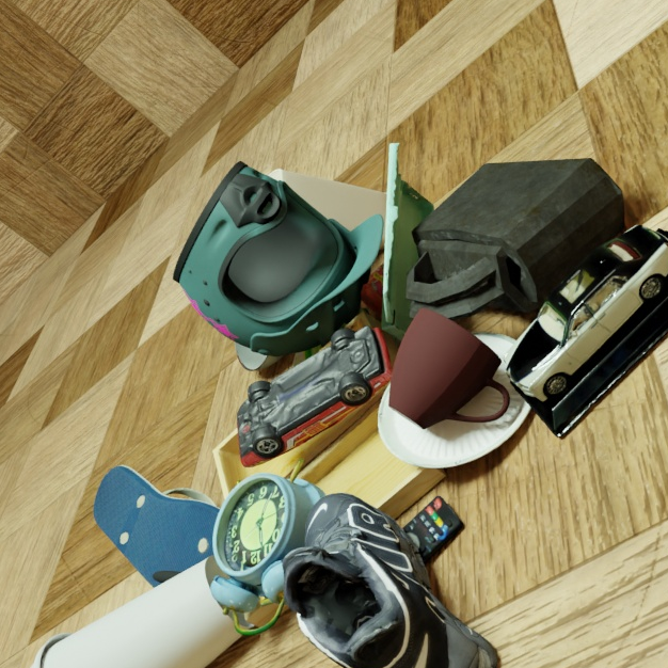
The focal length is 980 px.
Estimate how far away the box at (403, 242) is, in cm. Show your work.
Edge pixels: (398, 142), (389, 335)
Real span ≈ 20.7 cm
Span in the image = √((398 − 389)² + (335 − 142)²) = 193 px
Depth = focal length × real span ÷ span in the image = 980 × 20.7 ÷ 193 = 105.1 cm
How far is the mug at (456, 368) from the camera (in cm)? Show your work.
Edge pixels: (387, 399), (510, 398)
Real span ≈ 10.8 cm
Span in the image = √((510 − 387)² + (399 − 398)²) = 123 px
Depth = focal length × real span ÷ span in the image = 980 × 10.8 ÷ 123 = 86.0 cm
